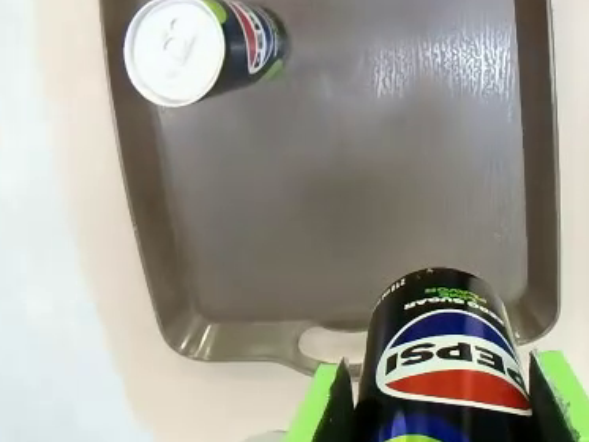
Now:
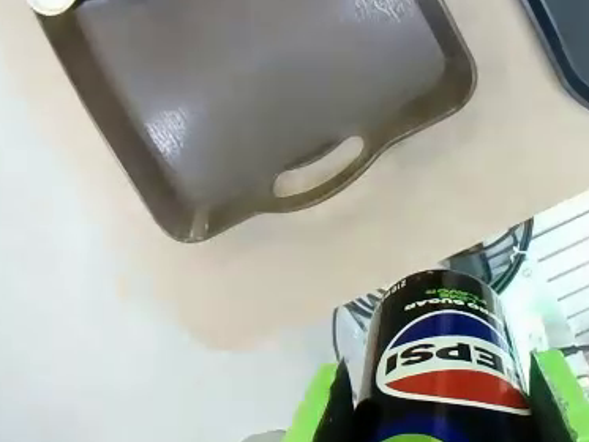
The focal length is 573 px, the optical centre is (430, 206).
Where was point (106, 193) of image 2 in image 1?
[105, 258]
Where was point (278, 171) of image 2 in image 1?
[311, 323]
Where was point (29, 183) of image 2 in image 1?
[16, 201]
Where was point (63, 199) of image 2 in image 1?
[51, 239]
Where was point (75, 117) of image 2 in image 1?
[100, 166]
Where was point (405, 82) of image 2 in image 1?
hidden
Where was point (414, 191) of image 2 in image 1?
hidden
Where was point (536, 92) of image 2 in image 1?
out of view
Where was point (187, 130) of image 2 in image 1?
[228, 244]
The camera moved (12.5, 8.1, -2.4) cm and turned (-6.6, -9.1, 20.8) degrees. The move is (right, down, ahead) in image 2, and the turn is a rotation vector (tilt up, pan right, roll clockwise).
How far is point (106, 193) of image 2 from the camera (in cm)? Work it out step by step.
Same point in image 1: (105, 258)
Lens distortion: too large to triangulate
Estimated depth: about 45.6 cm
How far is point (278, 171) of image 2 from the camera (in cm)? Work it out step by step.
Same point in image 1: (311, 323)
Lens distortion: small
With the camera's turn undone = (311, 323) rotated by (6.6, 9.1, -20.8) degrees = (439, 273)
Parallax in x = 439 - 278 = 161 px
Pixels from centre = 439 - 430 = 9 px
Depth = (focal length * move right - pixels from centre * move ahead) / parallax = (573 * 12.5 - 9 * (-2.4)) / 161 = (7162.5 - (-21.6)) / 161 = 7184.1 / 161 = 44.6 cm
